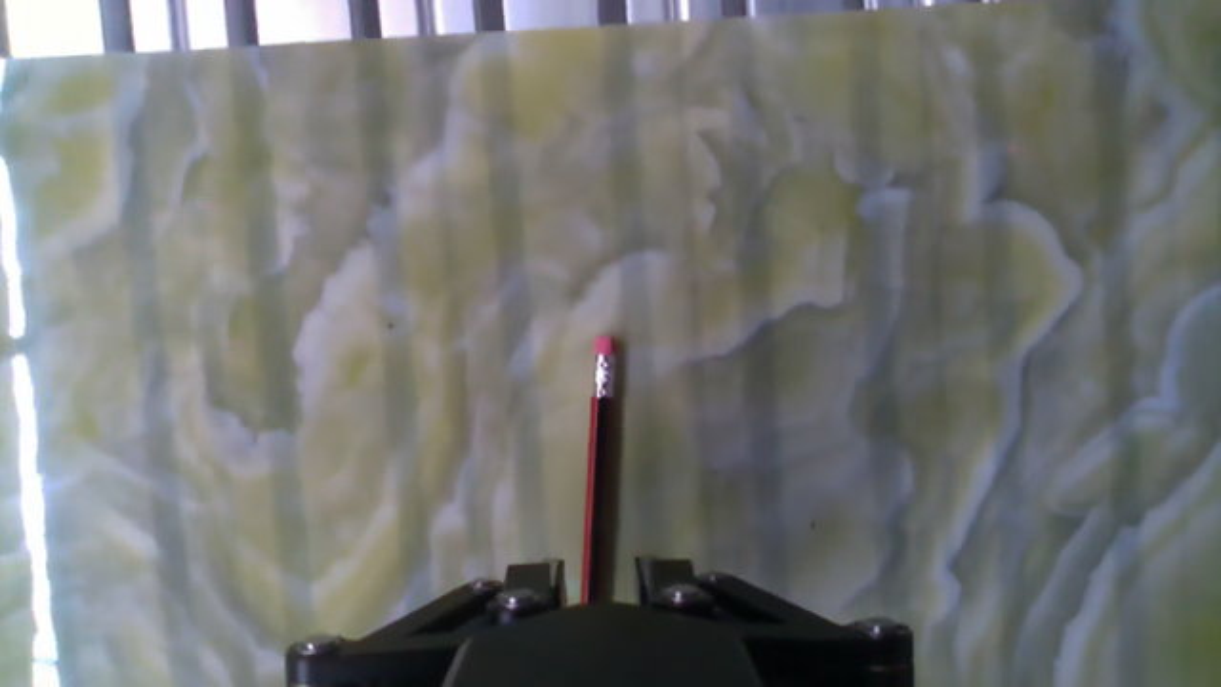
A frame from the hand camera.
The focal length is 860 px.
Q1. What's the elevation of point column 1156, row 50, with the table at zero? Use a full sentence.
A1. Measured up from the table, point column 1156, row 50 is at 0.0 in.

